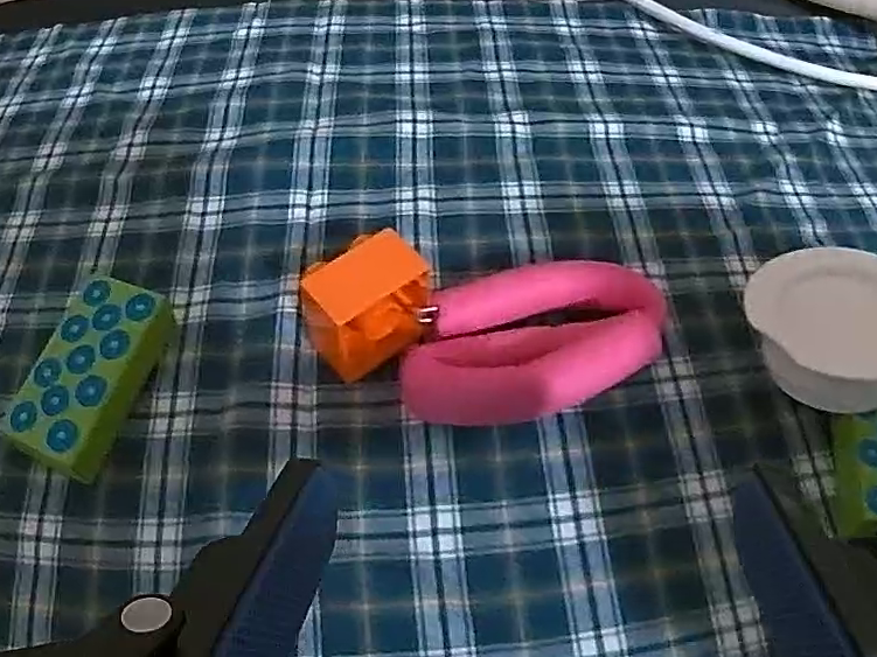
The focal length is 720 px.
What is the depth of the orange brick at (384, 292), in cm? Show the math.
Real size ≈ 3.8 cm
Edge pixels: (309, 338), (428, 266)
Apparent size = √((428 − 309)² + (338 − 266)²) = 139 px
Distance from the camera = focal length × real size / apparent size = 720 × 3.8 / 139 = 19.7 cm
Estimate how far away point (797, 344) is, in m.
0.198
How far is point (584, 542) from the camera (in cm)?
18.1
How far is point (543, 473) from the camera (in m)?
0.192
